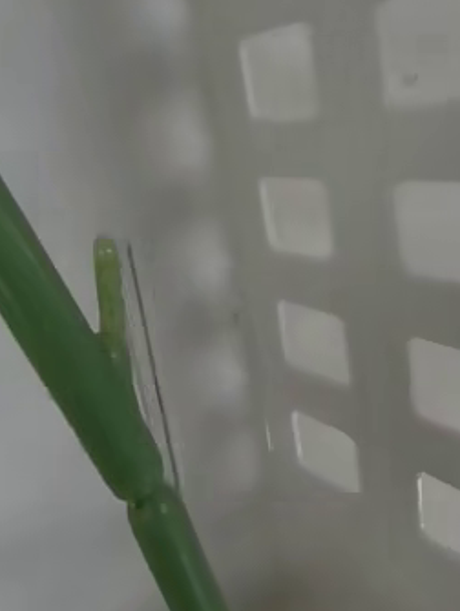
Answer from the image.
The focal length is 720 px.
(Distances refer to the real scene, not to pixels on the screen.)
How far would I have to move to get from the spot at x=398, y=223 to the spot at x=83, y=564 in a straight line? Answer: Around 10.0 centimetres, point to point.
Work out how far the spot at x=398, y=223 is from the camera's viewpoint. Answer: Looks like 12.0 centimetres.
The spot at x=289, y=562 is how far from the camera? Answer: Maybe 17.2 centimetres.
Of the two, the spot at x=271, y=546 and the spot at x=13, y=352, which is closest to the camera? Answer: Going with the spot at x=13, y=352.
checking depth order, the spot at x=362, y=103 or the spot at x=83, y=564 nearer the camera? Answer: The spot at x=362, y=103 is closer.
